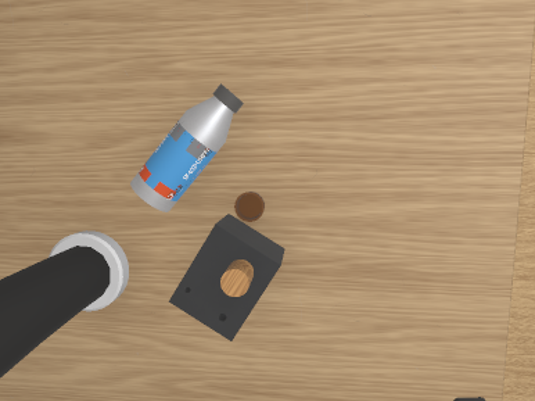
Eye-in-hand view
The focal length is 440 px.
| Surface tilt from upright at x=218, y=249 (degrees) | 90° |
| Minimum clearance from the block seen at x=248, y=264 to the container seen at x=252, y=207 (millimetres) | 5 mm |
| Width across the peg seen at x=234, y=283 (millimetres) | 25 mm |
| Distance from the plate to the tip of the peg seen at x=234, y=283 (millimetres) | 35 mm |
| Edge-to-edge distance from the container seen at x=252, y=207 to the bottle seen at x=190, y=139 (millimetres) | 46 mm |
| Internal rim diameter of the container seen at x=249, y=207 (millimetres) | 27 mm |
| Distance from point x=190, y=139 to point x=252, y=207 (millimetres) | 101 mm |
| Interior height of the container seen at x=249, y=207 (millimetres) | 11 mm |
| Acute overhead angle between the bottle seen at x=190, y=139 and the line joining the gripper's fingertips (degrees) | 49° |
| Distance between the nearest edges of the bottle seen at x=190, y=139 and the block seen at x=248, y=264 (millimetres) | 48 mm |
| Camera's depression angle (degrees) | 82° |
